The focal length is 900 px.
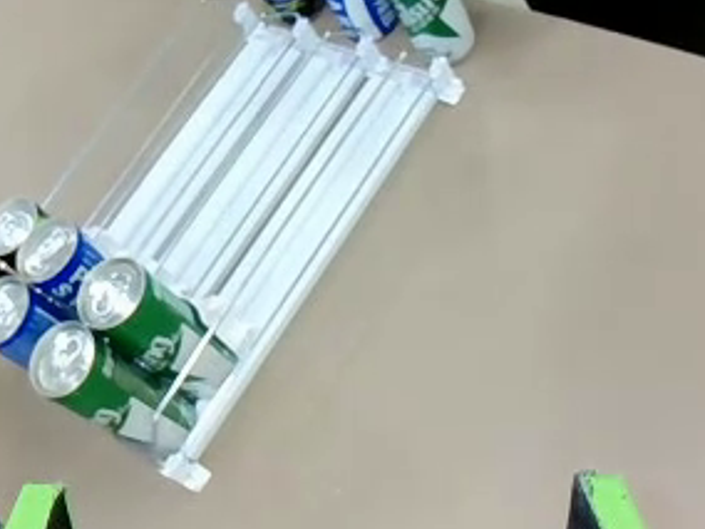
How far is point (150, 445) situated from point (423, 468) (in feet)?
0.639

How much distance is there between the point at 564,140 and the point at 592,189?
0.049 metres

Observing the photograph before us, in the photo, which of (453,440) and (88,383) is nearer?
(88,383)

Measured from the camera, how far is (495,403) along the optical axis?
59.1 centimetres

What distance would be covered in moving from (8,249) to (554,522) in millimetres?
433

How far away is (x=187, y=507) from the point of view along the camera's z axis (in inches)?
25.10

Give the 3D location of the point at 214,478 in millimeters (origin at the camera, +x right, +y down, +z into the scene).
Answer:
(-100, 156, 642)

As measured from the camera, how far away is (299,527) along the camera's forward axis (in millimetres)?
600

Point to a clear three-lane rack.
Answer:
(289, 152)

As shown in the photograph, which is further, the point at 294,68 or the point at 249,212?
the point at 294,68

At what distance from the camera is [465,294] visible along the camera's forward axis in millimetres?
637

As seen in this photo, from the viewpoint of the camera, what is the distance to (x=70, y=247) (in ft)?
1.979

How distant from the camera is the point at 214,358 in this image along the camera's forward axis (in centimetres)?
65.0

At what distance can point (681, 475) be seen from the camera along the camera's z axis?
523 millimetres

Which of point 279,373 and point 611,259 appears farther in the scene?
point 279,373

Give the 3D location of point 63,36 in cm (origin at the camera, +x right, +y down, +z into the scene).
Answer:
(-32.9, -25.7, 96.9)

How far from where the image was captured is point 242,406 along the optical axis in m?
0.661

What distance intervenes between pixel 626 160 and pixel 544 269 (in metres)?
0.104
